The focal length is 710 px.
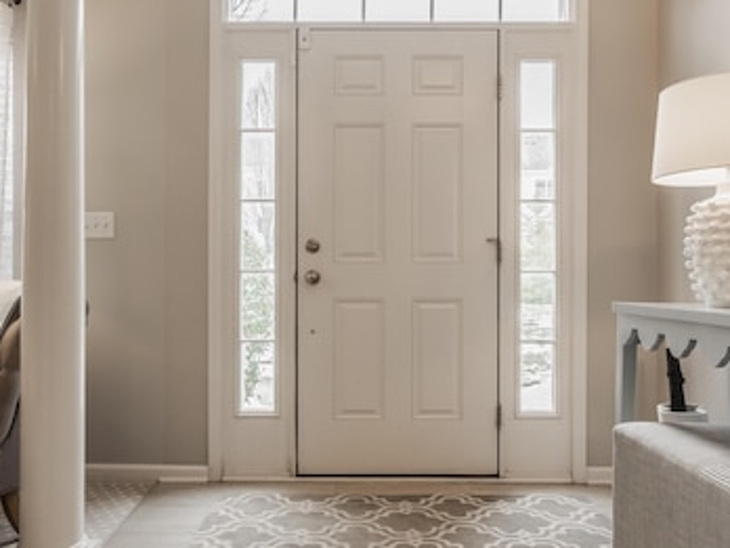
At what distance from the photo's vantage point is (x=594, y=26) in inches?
125

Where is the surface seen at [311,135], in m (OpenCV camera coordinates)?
(-0.24, -0.61, 3.15)

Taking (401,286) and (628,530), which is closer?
(628,530)

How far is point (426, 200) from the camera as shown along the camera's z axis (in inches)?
124

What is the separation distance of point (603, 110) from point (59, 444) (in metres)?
2.55

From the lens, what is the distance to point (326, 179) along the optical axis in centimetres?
314

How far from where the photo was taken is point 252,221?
3.18 m

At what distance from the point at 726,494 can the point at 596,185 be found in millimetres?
1883

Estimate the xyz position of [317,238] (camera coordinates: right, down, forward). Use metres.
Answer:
(-0.21, -0.16, 3.15)

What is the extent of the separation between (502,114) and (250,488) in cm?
196

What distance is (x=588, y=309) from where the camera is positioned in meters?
3.17

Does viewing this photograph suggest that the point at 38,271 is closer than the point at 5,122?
Yes

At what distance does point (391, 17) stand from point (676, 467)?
7.52 feet

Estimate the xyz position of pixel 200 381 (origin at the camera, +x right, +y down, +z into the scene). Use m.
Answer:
(-0.74, 0.48, 3.15)

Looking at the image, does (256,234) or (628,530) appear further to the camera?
(256,234)

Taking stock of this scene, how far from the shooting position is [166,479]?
314cm

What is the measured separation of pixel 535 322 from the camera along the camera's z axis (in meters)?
3.20

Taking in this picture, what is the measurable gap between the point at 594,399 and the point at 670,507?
1.47 m

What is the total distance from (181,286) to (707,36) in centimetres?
236

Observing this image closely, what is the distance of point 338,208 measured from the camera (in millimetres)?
3148

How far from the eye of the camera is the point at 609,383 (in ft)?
10.5
